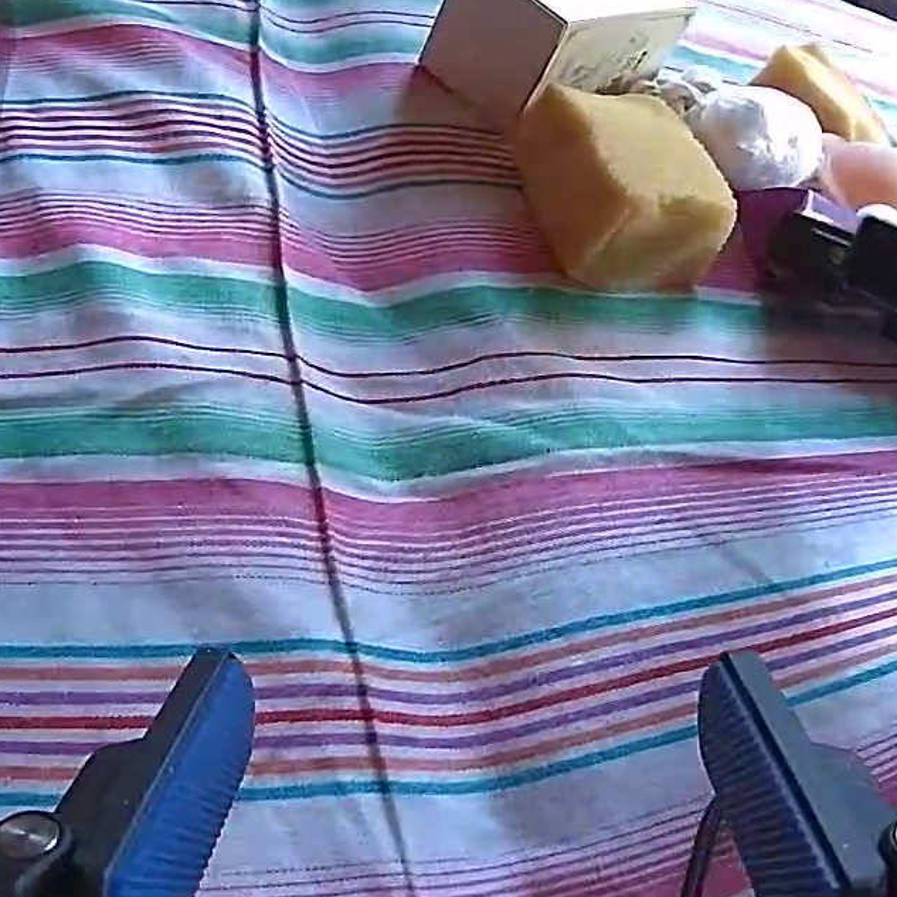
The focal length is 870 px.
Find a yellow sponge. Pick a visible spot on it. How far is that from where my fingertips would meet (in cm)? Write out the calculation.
Where the fingertips would meet: pixel (471, 654), depth ~ 13.1 cm
Yellow sponge: pixel (631, 203), depth ~ 23.8 cm
Forward = object depth - fingertip depth = 23.8 - 13.1 = 10.7 cm
Right of the fingertips ~ 4.5 cm
Down from the fingertips ~ -9.8 cm
Total distance = sqrt(forward**2 + right**2 + down**2) = sqrt(10.7**2 + 4.5**2 + (-9.8)**2) = 15.2 cm
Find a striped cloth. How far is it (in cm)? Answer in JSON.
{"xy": [252, 363], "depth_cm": 20.9}
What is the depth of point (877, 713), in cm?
20.7
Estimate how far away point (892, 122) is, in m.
0.451
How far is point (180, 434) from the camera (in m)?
0.191
